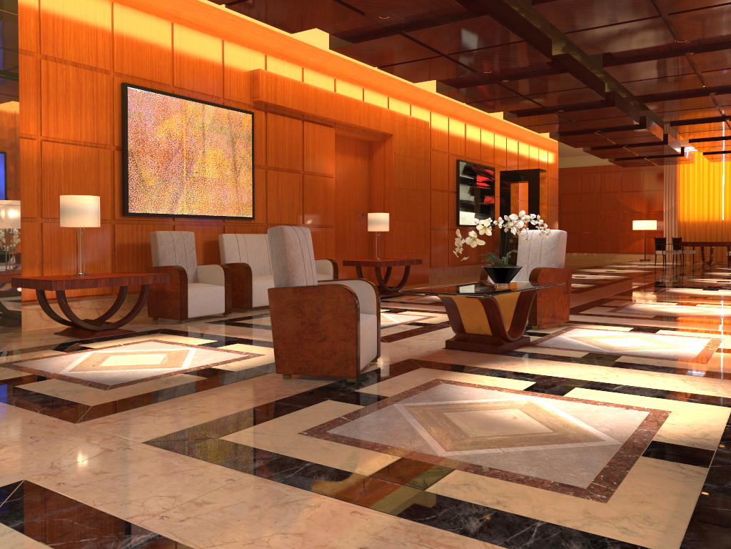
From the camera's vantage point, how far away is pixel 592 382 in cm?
387

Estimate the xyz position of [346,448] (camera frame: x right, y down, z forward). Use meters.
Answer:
(-0.08, 0.84, 2.66)

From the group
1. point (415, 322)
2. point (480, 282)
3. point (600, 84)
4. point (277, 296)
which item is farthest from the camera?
point (600, 84)

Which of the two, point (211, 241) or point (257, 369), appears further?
point (211, 241)

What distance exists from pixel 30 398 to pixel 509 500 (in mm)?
2712

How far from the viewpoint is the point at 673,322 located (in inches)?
258

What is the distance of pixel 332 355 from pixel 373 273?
7.77 m

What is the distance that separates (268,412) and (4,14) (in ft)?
16.1

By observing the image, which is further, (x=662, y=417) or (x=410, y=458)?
(x=662, y=417)

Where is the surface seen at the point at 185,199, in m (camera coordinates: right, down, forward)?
(-2.17, -0.59, 7.60)

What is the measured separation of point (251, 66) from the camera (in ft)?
28.2

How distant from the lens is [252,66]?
8.59 meters

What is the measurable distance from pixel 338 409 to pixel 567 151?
23.0 meters

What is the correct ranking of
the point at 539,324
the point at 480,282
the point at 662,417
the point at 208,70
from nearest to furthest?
the point at 662,417 < the point at 480,282 < the point at 539,324 < the point at 208,70

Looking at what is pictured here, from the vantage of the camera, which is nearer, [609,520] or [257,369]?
[609,520]

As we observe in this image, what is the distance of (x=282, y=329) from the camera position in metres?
3.91

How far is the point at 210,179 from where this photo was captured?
7.92 meters

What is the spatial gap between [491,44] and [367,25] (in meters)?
1.61

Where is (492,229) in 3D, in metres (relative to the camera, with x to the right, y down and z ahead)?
(3.12, -0.47, 15.49)

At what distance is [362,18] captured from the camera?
7.19 metres

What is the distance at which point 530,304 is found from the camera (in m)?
5.24

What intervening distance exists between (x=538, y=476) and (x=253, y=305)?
5591 millimetres

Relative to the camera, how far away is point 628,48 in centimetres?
802
